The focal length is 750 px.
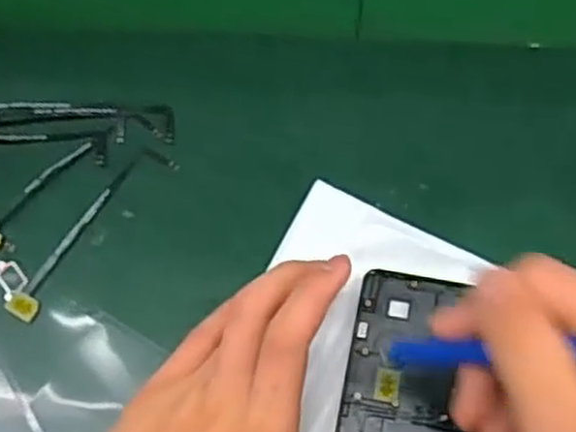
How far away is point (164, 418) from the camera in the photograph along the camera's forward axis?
0.979 feet

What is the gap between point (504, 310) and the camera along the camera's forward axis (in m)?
0.23

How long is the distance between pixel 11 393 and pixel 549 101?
30.6cm

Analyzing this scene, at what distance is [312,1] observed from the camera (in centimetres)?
44.5

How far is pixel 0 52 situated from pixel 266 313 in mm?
231

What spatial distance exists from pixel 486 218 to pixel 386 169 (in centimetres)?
5.6

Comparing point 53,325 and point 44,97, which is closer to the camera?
point 53,325

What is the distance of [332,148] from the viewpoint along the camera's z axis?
1.288ft

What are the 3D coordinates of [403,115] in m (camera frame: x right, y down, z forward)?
(0.062, -0.053, 0.400)

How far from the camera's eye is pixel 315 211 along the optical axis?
367 mm

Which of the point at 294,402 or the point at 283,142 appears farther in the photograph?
the point at 283,142

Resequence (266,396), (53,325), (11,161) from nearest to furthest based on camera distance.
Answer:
(266,396) < (53,325) < (11,161)

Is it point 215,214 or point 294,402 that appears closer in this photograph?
point 294,402

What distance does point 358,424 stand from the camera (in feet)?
1.07

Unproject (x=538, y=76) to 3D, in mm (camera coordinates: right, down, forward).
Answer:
(137, -76, 408)

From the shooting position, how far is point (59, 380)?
1.126 ft

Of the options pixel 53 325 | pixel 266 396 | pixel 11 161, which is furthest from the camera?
pixel 11 161

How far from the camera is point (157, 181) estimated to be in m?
0.39

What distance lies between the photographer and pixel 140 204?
1.255 feet

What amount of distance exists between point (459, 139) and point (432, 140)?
1.4cm

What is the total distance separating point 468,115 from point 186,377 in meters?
0.20

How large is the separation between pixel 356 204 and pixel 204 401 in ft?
0.41

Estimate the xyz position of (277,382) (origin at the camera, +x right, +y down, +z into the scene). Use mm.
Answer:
(-4, 64, 288)
